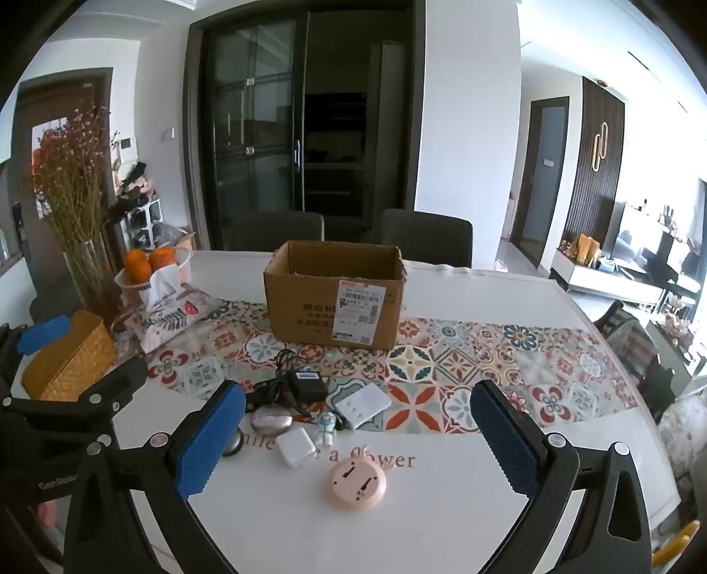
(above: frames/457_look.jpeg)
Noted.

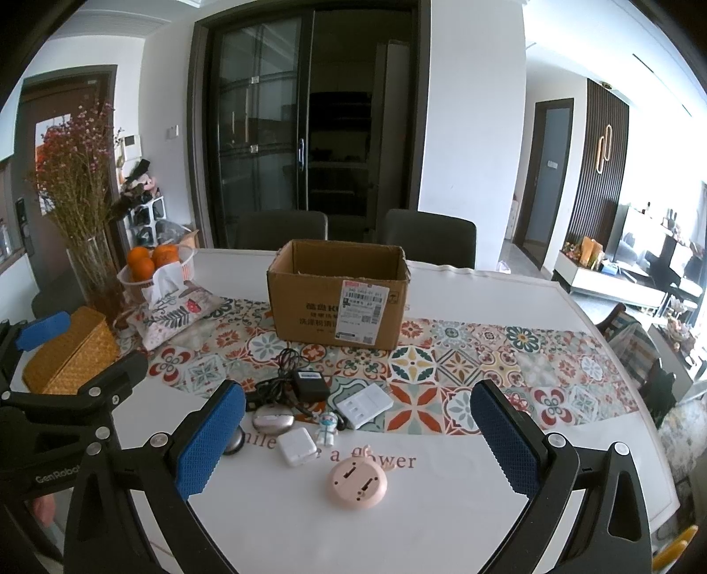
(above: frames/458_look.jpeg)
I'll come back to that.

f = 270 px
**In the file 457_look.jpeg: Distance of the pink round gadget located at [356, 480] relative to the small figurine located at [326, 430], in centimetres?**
9.2 centimeters

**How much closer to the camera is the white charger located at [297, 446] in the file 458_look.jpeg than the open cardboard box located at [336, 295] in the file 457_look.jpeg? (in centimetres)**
12.9 centimeters

